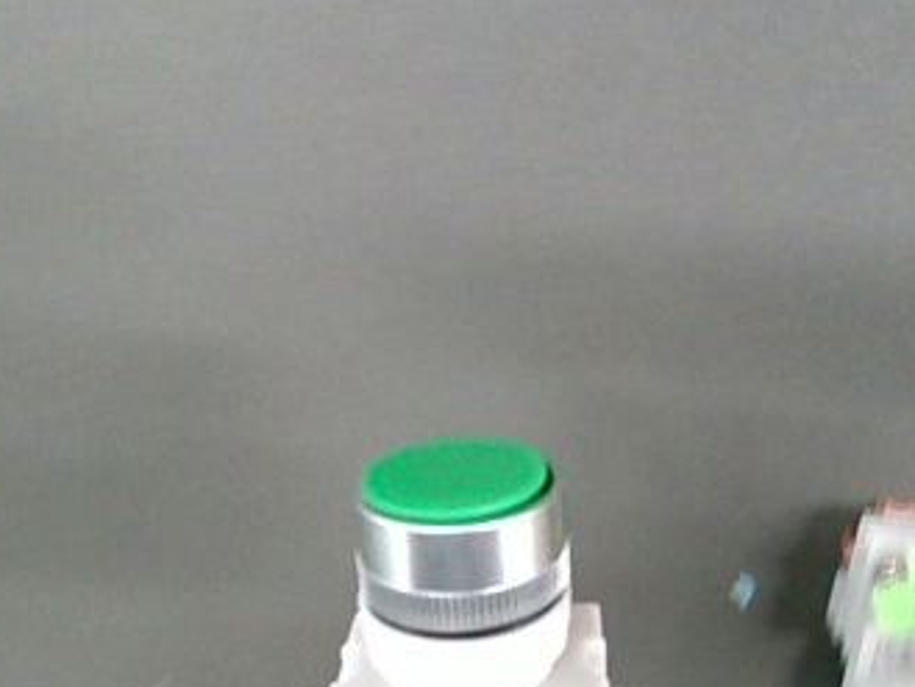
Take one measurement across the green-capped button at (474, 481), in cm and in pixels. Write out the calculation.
Real size ≈ 2.4 cm
Endpoints: (362, 481), (549, 481)
Size in pixels = 549 − 362 = 187 px
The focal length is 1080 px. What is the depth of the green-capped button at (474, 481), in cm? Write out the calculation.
Depth = focal length × real size ÷ size in pixels = 1080 × 2.4 ÷ 187 = 13.9 cm
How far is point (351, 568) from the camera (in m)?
0.277
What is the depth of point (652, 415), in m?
0.263
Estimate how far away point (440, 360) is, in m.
0.258
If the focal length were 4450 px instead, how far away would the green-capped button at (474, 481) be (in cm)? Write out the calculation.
Depth = focal length × real size ÷ size in pixels = 4450 × 2.4 ÷ 187 = 57.1 cm
